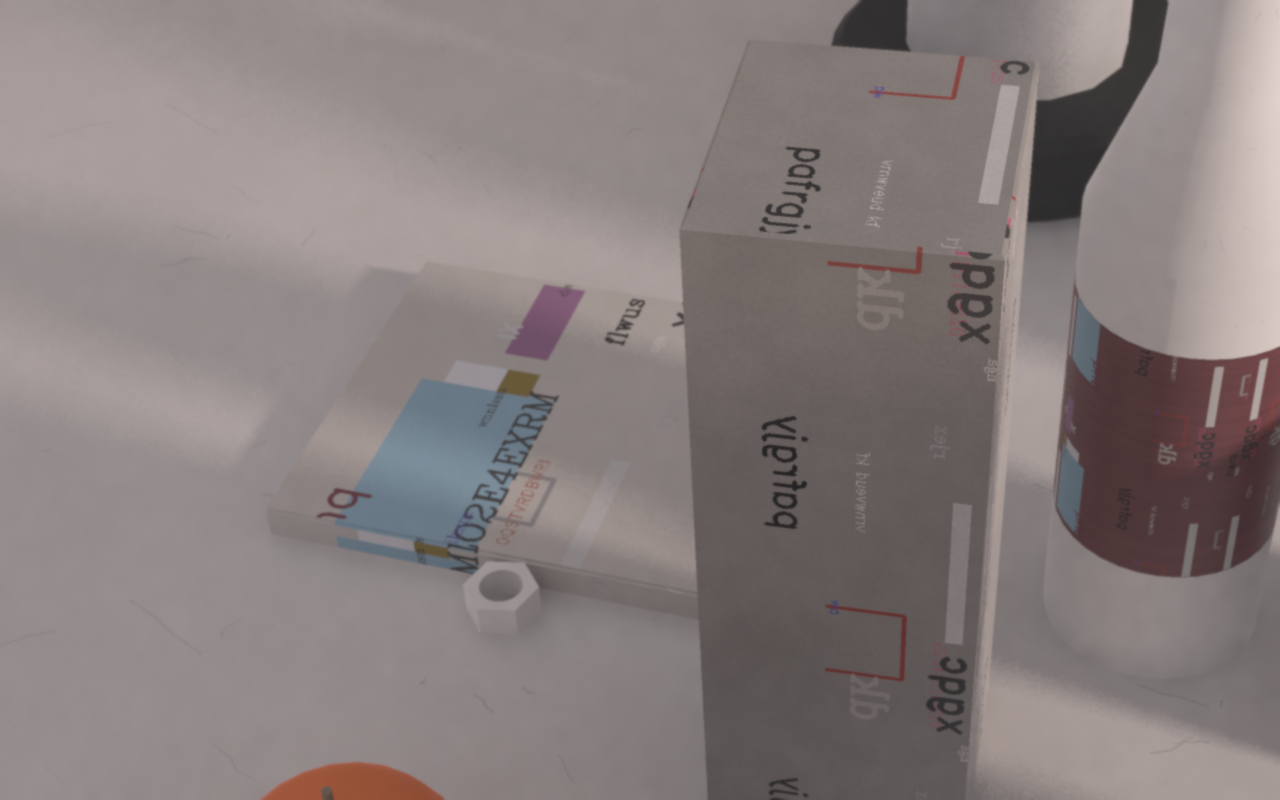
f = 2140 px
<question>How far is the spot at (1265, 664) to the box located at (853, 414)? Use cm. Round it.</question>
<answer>21 cm.</answer>
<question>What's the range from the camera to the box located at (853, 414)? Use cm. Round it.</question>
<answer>44 cm.</answer>
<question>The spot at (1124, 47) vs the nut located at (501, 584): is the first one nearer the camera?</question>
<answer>No.</answer>
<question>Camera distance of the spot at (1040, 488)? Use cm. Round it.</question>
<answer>65 cm.</answer>
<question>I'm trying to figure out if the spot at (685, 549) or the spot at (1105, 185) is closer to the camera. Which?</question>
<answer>The spot at (1105, 185).</answer>
